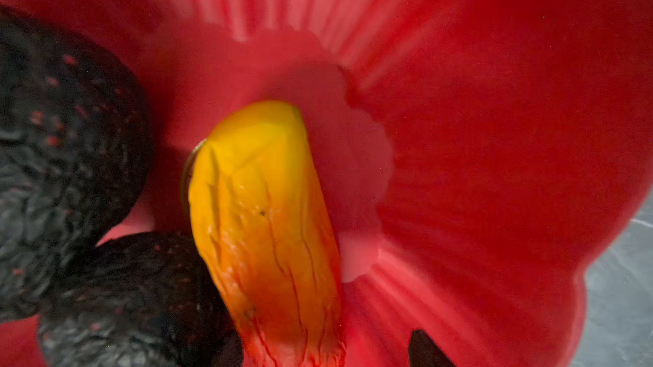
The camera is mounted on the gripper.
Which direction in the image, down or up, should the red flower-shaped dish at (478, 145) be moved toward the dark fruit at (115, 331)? down
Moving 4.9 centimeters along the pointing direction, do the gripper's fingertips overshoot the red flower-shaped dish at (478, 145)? yes
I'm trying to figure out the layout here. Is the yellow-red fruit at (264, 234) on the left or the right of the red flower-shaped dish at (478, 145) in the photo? left
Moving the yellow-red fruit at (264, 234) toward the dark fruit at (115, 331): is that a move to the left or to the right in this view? left
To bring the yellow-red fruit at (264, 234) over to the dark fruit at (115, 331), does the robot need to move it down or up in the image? down
